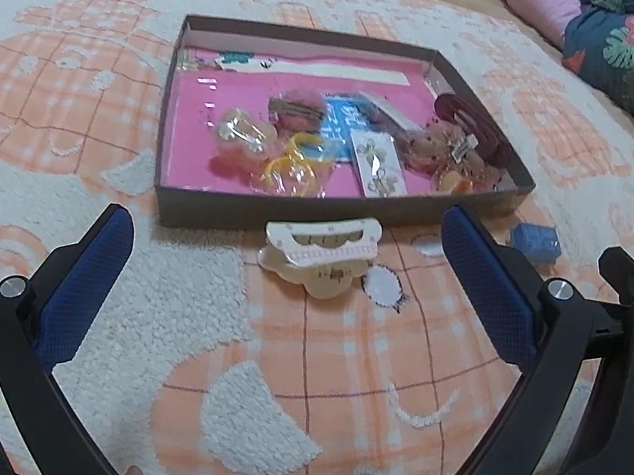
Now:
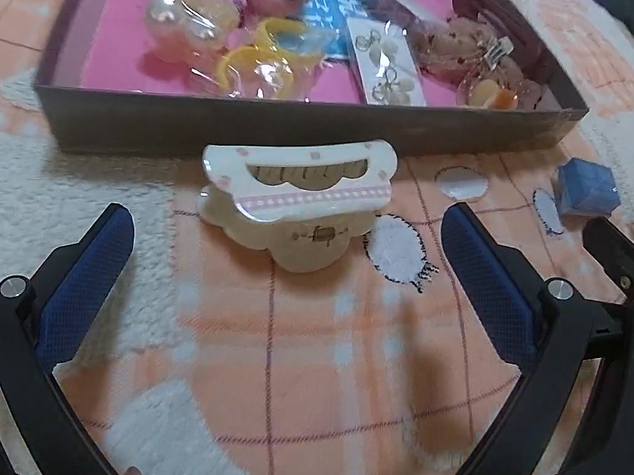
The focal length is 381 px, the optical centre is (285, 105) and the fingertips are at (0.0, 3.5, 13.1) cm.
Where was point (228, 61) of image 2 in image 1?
[272, 167]
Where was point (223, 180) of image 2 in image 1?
[278, 243]
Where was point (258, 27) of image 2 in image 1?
[289, 140]
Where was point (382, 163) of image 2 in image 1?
[372, 232]
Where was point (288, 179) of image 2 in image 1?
[314, 242]
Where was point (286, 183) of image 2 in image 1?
[313, 244]
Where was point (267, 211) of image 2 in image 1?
[304, 260]
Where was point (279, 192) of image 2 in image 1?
[310, 249]
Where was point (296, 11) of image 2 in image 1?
[315, 128]
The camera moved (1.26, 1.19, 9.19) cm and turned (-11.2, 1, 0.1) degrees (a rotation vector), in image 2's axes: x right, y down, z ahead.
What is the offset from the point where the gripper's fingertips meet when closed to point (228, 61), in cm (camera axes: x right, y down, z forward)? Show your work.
In image 1: (272, 167)
Lens distortion: small
Without the rotation = (272, 167) rotated by (11.2, -1, -0.1) degrees = (266, 92)
Parallax in x = 266 - 228 = 38 px
Pixels from centre = 266 - 285 = -19 px
Depth = (focal length × move right - pixels from centre × move ahead) / parallax = (381 × 1.26 - (-19) × 9.19) / 38 = (480.06 - (-174.61)) / 38 = 654.67 / 38 = 17.2 cm
Right of the camera = (x - centre x) × depth / focal length = (228 - 285) × 17.2 / 381 = -2.6 cm
Down from the camera = (y - centre y) × depth / focal length = (61 - 105) × 17.2 / 381 = -2.0 cm
Offset = (right, down, depth) - fingertips = (-2.6, -2.0, 17.2) - (0.0, 3.5, 13.1) = (-2.6, -5.5, 4.1) cm
Between the fingers? no
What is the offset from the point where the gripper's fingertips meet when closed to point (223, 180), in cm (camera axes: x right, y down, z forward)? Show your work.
In image 1: (278, 243)
Lens distortion: small
Without the rotation = (278, 243) rotated by (11.2, -1, -0.1) degrees = (272, 163)
Parallax in x = 272 - 223 = 49 px
Pixels from centre = 272 - 285 = -13 px
Depth = (focal length × move right - pixels from centre × move ahead) / parallax = (381 × 1.26 - (-13) × 9.19) / 49 = (480.06 - (-119.47)) / 49 = 599.53 / 49 = 12.2 cm
Right of the camera = (x - centre x) × depth / focal length = (223 - 285) × 12.2 / 381 = -2.0 cm
Down from the camera = (y - centre y) × depth / focal length = (180 - 105) × 12.2 / 381 = 2.4 cm
Offset = (right, down, depth) - fingertips = (-2.0, 2.4, 12.2) - (0.0, 3.5, 13.1) = (-2.0, -1.1, -0.9) cm
Between the fingers? maybe
